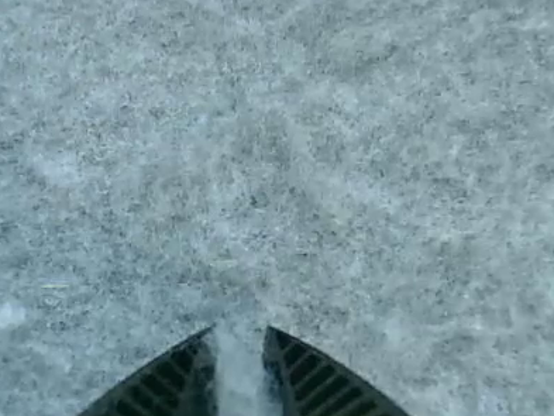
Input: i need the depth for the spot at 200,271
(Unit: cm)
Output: The camera is separated from the spot at 200,271 by 13.7 centimeters.
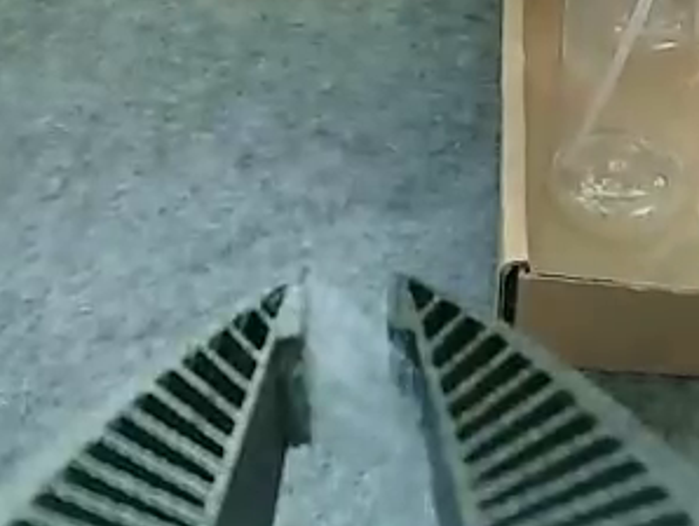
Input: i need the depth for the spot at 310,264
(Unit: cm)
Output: The camera is separated from the spot at 310,264 by 28.3 centimeters.
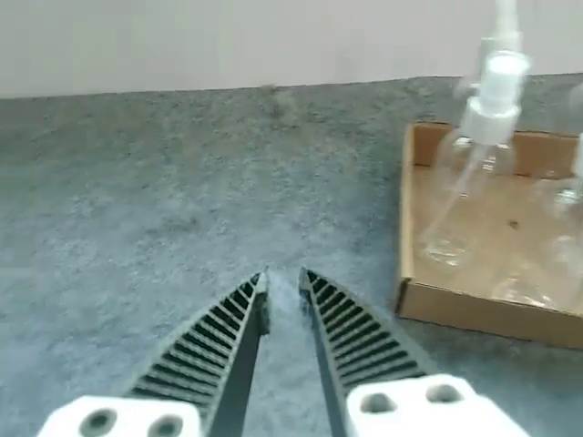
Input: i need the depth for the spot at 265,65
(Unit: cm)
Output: The camera is separated from the spot at 265,65 by 42.5 centimeters.
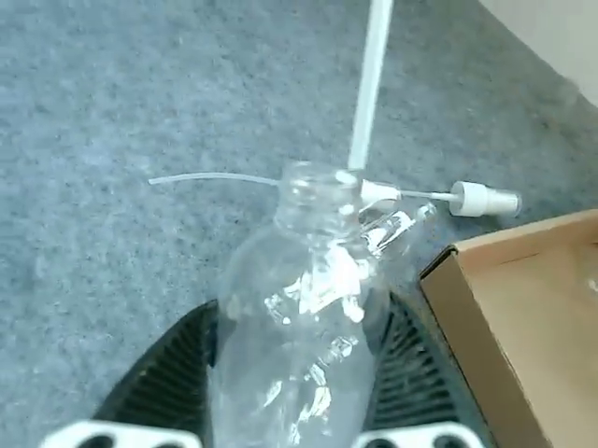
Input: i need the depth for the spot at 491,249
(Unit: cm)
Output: The camera is separated from the spot at 491,249 by 22.7 centimeters.
